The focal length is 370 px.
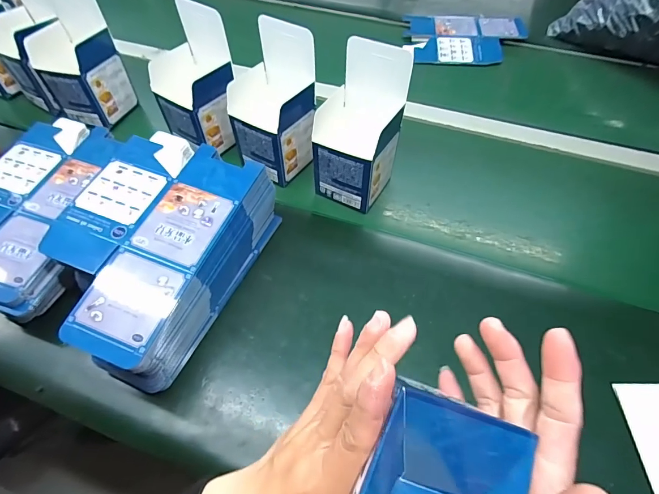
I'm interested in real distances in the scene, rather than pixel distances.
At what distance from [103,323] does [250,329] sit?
5.70 inches

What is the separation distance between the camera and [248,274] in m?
0.451

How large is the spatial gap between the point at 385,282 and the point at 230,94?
30.4cm

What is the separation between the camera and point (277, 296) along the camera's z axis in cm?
43.8

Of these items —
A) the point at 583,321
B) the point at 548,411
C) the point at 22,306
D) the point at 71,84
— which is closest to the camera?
the point at 548,411

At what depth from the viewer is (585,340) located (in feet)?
1.332

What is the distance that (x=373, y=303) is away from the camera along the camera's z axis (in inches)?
16.91

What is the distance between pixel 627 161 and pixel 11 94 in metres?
0.980

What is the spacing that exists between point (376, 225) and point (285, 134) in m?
0.164

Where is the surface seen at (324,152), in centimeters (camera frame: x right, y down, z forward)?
(-0.6, -11.7, 45.9)

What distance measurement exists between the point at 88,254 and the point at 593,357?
0.518 meters

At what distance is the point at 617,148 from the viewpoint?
55.4cm

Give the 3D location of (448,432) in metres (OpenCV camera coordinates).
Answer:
(0.058, 0.091, 0.183)

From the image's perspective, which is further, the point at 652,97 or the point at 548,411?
the point at 652,97

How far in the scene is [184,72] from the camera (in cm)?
53.1

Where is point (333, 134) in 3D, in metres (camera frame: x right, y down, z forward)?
(0.005, -0.136, 0.451)

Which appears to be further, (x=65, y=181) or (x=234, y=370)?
(x=65, y=181)

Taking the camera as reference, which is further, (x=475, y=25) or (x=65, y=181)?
(x=475, y=25)

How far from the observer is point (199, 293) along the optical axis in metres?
0.368

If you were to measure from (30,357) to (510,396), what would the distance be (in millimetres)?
464

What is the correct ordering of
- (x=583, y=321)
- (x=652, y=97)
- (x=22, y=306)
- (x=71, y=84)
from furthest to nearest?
1. (x=652, y=97)
2. (x=71, y=84)
3. (x=583, y=321)
4. (x=22, y=306)

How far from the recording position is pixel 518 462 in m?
0.187

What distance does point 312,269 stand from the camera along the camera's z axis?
1.492 feet
